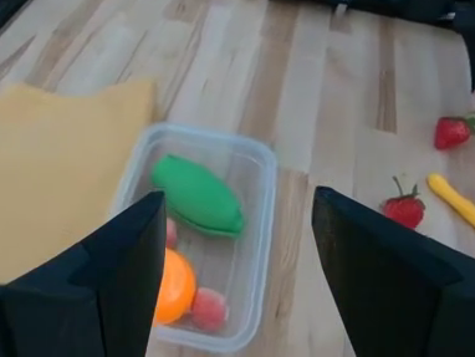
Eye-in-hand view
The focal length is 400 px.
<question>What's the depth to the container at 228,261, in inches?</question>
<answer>about 13.4 inches</answer>
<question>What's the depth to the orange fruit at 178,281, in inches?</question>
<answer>about 11.2 inches</answer>
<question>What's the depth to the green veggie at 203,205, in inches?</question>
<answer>about 13.0 inches</answer>
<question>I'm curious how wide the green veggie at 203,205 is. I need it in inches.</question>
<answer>about 1.9 inches</answer>
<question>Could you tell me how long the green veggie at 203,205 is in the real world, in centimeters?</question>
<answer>about 8.9 centimeters</answer>
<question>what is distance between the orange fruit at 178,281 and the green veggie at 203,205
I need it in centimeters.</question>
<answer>about 6.8 centimeters</answer>
